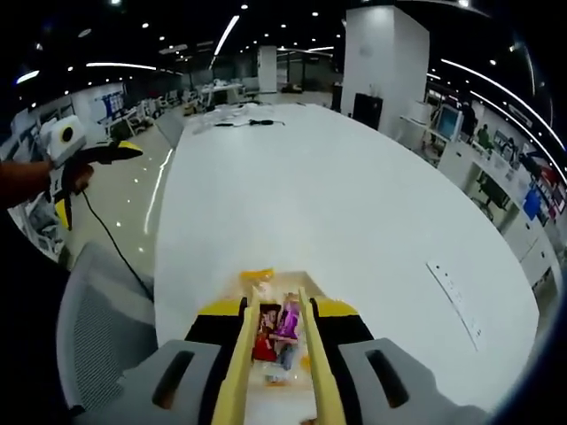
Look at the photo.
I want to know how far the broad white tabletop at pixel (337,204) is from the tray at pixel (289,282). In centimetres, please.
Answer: 26.4 cm.
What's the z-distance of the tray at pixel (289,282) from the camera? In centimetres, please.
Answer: 30.5 cm.
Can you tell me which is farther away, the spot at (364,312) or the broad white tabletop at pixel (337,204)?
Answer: The broad white tabletop at pixel (337,204).
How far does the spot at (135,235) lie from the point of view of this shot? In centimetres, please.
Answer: 161.9 cm.
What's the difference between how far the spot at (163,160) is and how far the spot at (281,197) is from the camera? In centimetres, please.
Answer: 236.4 cm.
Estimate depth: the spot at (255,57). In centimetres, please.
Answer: 433.1 cm.
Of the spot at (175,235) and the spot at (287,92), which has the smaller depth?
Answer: The spot at (175,235).
